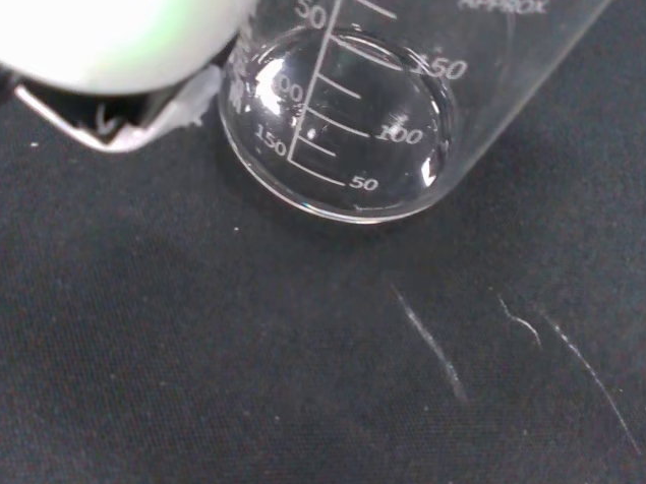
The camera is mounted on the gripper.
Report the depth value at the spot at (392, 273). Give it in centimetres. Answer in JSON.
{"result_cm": 13.9}
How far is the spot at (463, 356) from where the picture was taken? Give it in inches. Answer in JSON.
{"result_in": 5.3}
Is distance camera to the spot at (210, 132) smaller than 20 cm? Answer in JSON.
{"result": true}
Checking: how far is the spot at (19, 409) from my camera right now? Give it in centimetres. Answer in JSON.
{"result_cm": 11.2}
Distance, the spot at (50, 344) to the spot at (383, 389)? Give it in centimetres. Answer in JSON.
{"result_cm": 6.5}
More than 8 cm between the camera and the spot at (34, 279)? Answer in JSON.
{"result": true}
